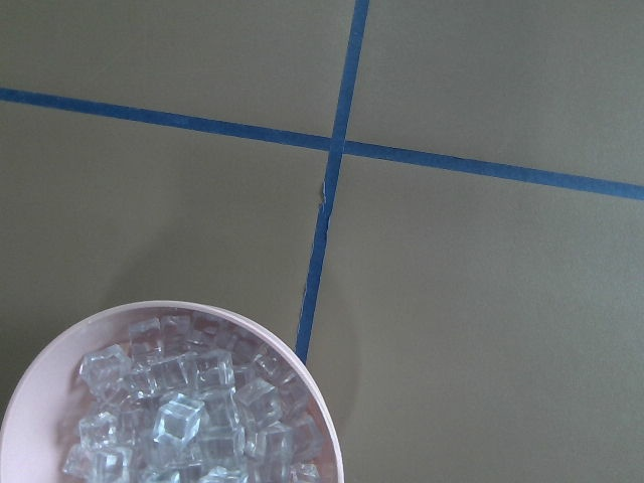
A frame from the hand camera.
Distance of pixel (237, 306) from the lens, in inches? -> 14.2 in
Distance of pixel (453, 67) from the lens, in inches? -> 13.5 in
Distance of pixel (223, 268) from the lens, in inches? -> 14.2 in
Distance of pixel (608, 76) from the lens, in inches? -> 13.2 in
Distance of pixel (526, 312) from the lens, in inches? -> 13.5 in
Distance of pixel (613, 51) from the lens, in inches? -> 13.2 in
